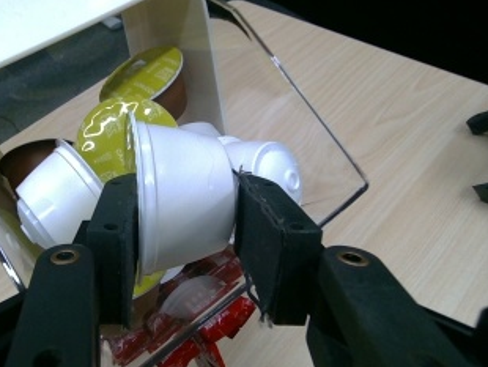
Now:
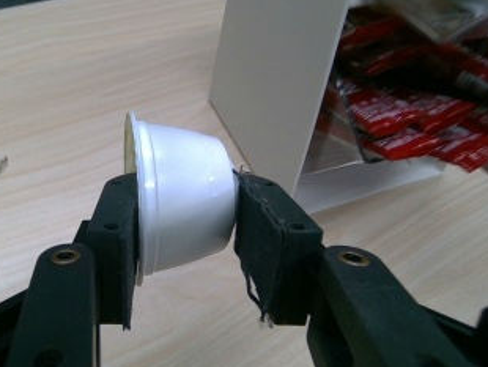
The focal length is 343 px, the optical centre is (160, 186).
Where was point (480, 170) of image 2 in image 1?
hidden
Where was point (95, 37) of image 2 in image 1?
out of view
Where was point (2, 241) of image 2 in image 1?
out of view
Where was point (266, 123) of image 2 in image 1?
hidden
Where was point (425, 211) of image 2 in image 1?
hidden
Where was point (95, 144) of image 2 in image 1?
out of view
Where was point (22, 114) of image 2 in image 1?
out of view
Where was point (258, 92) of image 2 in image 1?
hidden
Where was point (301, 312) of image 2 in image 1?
on the gripper
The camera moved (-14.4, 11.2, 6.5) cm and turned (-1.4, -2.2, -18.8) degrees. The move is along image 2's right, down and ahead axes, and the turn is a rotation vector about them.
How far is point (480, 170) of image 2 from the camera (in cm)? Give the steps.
In image 1: hidden, so can't triangulate
Estimated depth ≈ 25.6 cm
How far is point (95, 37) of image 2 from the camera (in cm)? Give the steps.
In image 1: out of view, so can't triangulate
Estimated depth ≈ 34.3 cm
